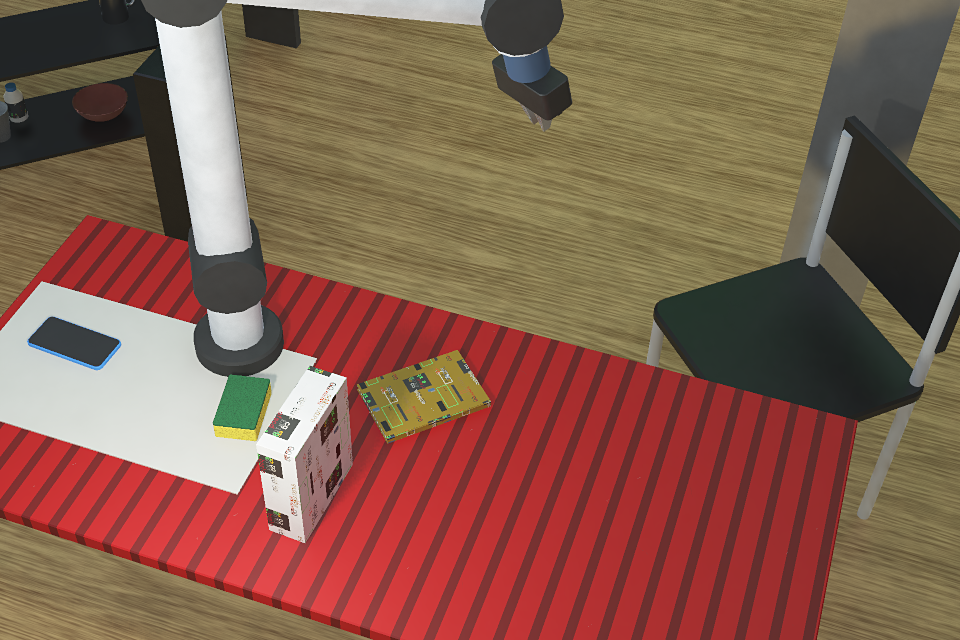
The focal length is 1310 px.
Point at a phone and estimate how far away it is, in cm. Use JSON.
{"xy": [74, 343], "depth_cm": 214.3}
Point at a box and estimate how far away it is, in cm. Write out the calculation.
Position in the image: (306, 453)
Opposite edges: (267, 516), (346, 383)
Size in pixels = √((346 − 267)² + (516 − 383)²) = 155 px
True size ≈ 22.3 cm
Depth = focal length × true size ÷ size in pixels = 1310 × 22.3 ÷ 155 = 188.5 cm
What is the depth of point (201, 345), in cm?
211.1
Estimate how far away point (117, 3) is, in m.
3.728
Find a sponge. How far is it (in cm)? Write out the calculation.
Position in the image: (242, 408)
Opposite edges: (220, 401), (264, 414)
Size in pixels = √((264 − 220)² + (414 − 401)²) = 46 px
True size ≈ 7.4 cm
Depth = focal length × true size ÷ size in pixels = 1310 × 7.4 ÷ 46 = 210.7 cm
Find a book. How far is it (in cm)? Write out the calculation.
Position in the image: (423, 396)
Opposite edges: (371, 414), (474, 376)
Size in pixels = √((474 − 371)² + (414 − 376)²) = 110 px
True size ≈ 17.9 cm
Depth = focal length × true size ÷ size in pixels = 1310 × 17.9 ÷ 110 = 213.2 cm
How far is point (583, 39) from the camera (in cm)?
430.8
